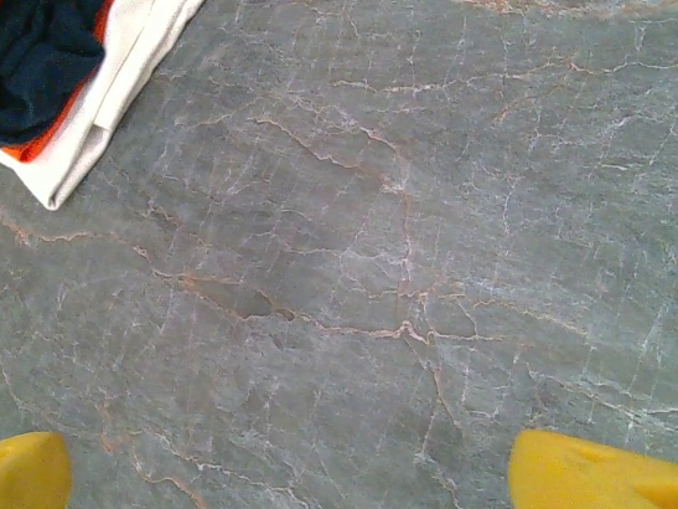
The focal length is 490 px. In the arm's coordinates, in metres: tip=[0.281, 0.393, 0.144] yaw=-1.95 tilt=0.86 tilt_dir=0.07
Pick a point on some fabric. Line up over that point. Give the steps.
Fabric: pixel (145, 26)
Spot straight below the gripper: (422, 437)
Offset right in the picture: about -0.150 m
Offset up in the picture: about 0.249 m
Picture right, in the arm's axes = (cos(yaw), sin(yaw)) = (cos(-1.95), sin(-1.95)) = (-0.370, -0.929)
Picture up, in the arm's axes = (-sin(yaw), cos(yaw)) = (0.929, -0.370)
Move = offset right * picture right + offset up * picture up = -0.150 * (-0.370, -0.929) + 0.249 * (0.929, -0.370) = (0.287, 0.047) m
Goal = tip + move = (0.281, 0.393) + (0.287, 0.047) = (0.568, 0.440) m
Distance to move = sqrt(0.287^2 + 0.047^2) = 0.291 m
Lined up to begin with (within 0.02 m)? 0.291 >= 0.02, so no
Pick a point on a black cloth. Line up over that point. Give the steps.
Black cloth: pixel (4, 86)
Spot straight below the gripper: (422, 437)
Offset right in the picture: about -0.218 m
Offset up in the picture: about 0.198 m
Picture right, in the arm's axes = (cos(yaw), sin(yaw)) = (cos(-1.95), sin(-1.95)) = (-0.370, -0.929)
Picture up, in the arm's axes = (-sin(yaw), cos(yaw)) = (0.929, -0.370)
Move = offset right * picture right + offset up * picture up = -0.218 * (-0.370, -0.929) + 0.198 * (0.929, -0.370) = (0.265, 0.129) m
Goal = tip + move = (0.281, 0.393) + (0.265, 0.129) = (0.546, 0.522) m
Distance to move = sqrt(0.265^2 + 0.129^2) = 0.295 m
Lined up to begin with (within 0.02 m)? 0.295 >= 0.02, so no
